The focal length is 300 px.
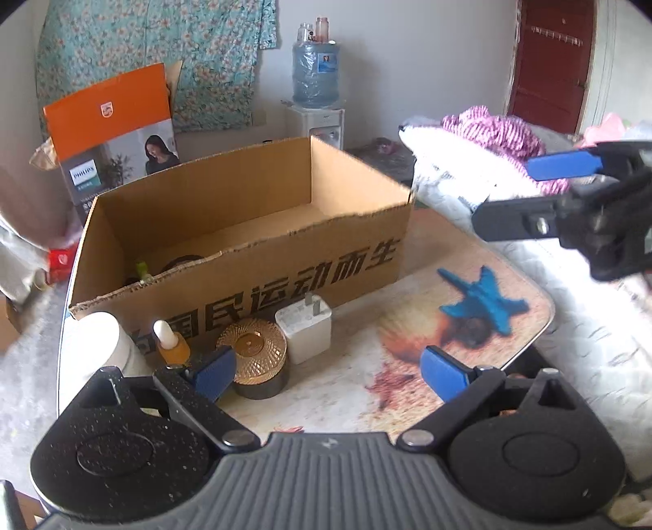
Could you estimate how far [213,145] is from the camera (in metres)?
1.544

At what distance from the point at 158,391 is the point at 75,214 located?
1.627m

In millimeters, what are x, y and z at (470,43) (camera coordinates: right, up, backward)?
(1158, 1907, -1713)

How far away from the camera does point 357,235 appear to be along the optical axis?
25.8cm

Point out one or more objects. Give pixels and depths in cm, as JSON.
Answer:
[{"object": "orange product box", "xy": [113, 130], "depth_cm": 72.9}, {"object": "gold-lidded jar", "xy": [252, 350], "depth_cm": 22.4}, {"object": "printed table", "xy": [366, 367], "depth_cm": 26.3}, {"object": "white charger plug", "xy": [304, 326], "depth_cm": 23.8}, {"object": "small amber dropper bottle", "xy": [170, 345], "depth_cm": 17.7}, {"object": "white jar", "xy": [105, 339], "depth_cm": 15.0}]

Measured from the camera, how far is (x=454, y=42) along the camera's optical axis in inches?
65.72

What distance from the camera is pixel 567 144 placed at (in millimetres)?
697

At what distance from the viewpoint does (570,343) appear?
0.414 m

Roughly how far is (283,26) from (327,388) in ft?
5.950

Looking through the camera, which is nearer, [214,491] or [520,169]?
[214,491]

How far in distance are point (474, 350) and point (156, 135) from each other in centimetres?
108.6

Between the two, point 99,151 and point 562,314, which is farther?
point 99,151

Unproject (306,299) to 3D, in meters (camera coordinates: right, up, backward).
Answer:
(-0.017, -0.018, -0.251)

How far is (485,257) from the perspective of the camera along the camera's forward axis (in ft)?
1.258

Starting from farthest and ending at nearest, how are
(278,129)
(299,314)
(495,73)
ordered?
(495,73)
(278,129)
(299,314)

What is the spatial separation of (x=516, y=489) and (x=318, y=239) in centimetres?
21.5

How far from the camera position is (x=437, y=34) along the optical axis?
5.204 ft

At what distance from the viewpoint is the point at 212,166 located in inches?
14.12
